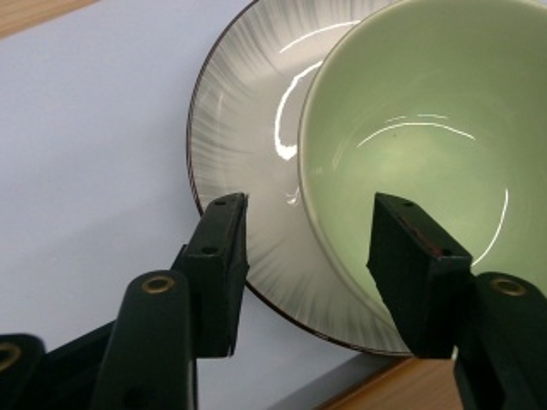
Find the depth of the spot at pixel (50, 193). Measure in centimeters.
18.0 cm
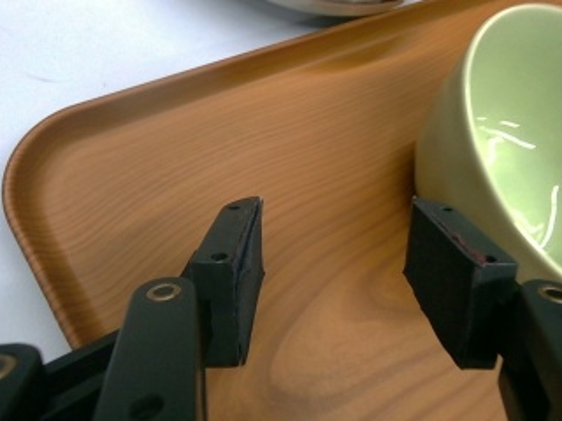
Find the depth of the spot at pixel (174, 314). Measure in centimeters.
6.4 cm
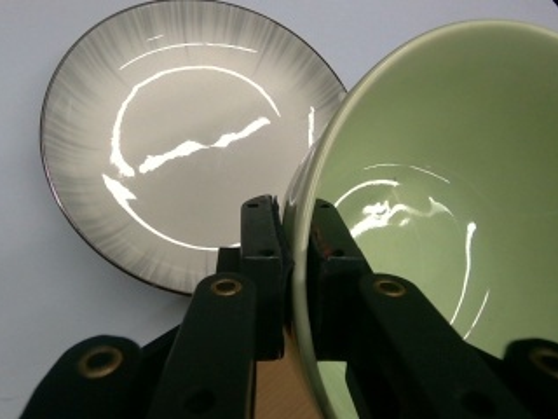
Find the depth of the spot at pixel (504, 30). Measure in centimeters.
10.5 cm
